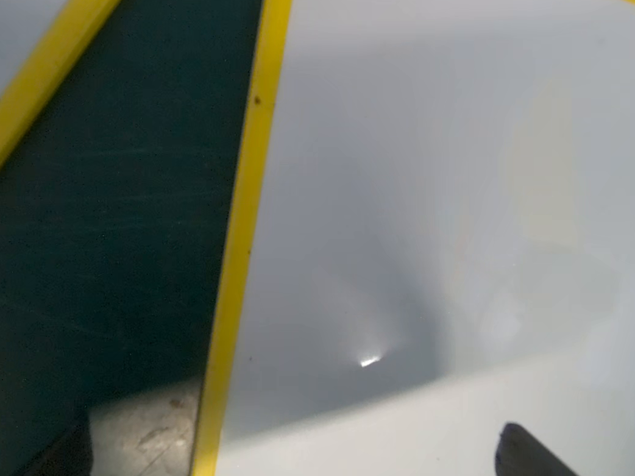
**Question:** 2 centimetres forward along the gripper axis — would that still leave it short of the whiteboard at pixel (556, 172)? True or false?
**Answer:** True.

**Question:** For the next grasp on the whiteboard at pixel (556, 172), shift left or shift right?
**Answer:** Right, as far as I can tell.

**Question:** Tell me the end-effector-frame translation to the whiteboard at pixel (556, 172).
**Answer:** The gripper should go 7.1 centimetres right, 4.3 centimetres up and 3.8 centimetres forward.

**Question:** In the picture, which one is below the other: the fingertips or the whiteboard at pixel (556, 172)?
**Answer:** The fingertips appear below the whiteboard at pixel (556, 172) in the picture.

